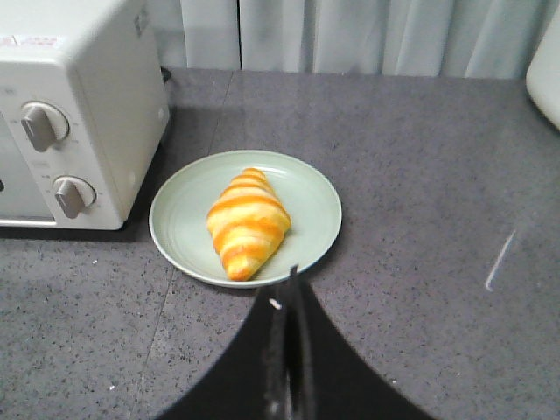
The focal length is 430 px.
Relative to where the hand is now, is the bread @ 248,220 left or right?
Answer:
left
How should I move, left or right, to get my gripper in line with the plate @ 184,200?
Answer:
left
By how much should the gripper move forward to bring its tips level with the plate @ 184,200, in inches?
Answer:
13.6
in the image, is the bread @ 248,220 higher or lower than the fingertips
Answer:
higher
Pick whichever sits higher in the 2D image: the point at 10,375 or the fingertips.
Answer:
the fingertips
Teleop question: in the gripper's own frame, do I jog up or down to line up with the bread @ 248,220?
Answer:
down
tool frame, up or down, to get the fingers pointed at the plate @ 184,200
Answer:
down
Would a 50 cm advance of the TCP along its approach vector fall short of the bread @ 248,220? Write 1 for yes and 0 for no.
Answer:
0
